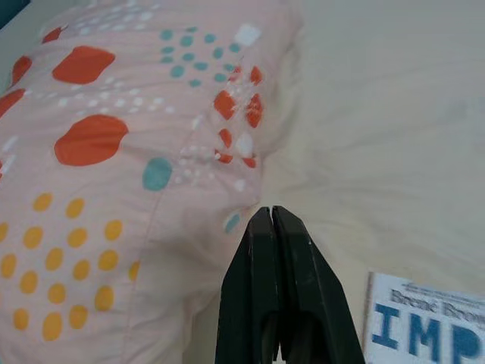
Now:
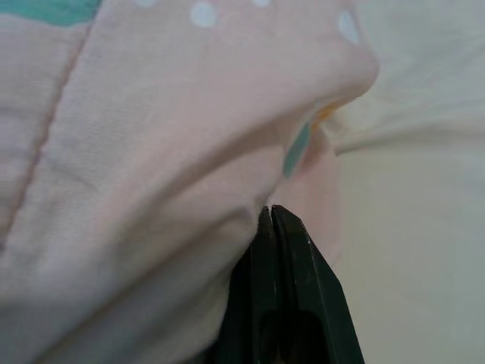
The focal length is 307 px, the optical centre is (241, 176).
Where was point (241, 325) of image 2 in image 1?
on the gripper
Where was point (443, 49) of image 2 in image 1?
[311, 185]
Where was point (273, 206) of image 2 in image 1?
on the gripper
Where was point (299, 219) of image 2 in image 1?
on the gripper
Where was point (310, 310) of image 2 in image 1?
on the gripper
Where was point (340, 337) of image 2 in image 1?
on the gripper
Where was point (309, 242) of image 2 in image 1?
on the gripper
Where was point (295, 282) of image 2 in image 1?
on the gripper
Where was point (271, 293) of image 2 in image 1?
on the gripper
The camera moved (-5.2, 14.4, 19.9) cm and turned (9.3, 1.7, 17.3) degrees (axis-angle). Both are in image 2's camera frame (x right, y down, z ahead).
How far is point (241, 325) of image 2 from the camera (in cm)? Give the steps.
Same point in image 1: it moves with the camera, so can't triangulate
Depth ≈ 6.1 cm
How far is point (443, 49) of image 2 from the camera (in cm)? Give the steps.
Same point in image 1: (311, 185)
Lens distortion: small
Corrected for the turn = (311, 185) rotated by (-9.3, -1.7, -17.3) degrees = (309, 214)
Shift in y = 214 − 49 = 165 px
Pixels from centre = 214 − 176 = 38 px
Depth = (focal length × move down − pixels from centre × move ahead) / shift = (307 × 14.4 − 38 × 19.9) / 165 = (4420.8 − 756.2) / 165 = 3664.6 / 165 = 22.2 cm
